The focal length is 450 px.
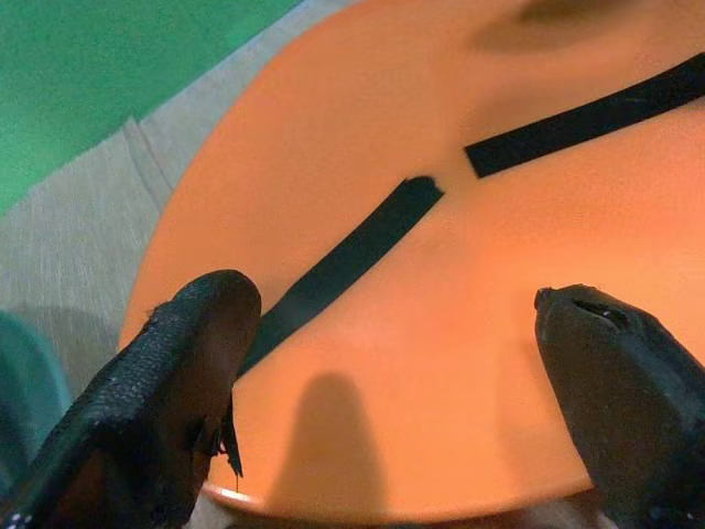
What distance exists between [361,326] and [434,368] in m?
0.03

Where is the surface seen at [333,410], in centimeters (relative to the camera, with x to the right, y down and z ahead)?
(-0.6, 3.7, 11.6)

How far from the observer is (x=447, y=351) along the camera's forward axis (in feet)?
0.37

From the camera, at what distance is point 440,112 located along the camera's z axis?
16.7 cm

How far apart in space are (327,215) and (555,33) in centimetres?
10.7

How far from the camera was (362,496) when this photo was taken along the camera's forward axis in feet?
0.33

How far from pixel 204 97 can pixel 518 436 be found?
0.26m

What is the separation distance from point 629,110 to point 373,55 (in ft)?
0.38

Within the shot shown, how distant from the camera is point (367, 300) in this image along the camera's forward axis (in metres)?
0.13

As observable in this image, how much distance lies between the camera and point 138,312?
0.16 metres

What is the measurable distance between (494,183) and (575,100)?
0.131ft

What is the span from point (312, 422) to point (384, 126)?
0.370 ft

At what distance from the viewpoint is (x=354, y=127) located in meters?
0.18

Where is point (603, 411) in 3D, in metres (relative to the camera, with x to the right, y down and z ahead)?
(0.041, 0.024, 0.075)

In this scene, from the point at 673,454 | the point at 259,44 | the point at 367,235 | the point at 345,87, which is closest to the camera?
the point at 673,454

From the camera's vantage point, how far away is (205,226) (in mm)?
175

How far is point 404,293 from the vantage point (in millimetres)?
127

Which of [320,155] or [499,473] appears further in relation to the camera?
[320,155]

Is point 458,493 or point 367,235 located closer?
point 458,493

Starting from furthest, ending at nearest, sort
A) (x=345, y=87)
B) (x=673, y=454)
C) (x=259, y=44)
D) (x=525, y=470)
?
(x=259, y=44), (x=345, y=87), (x=525, y=470), (x=673, y=454)

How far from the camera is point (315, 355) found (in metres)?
0.13

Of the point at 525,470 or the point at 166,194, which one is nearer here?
the point at 525,470

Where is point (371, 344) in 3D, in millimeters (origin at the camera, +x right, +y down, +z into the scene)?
(4, 21, 124)
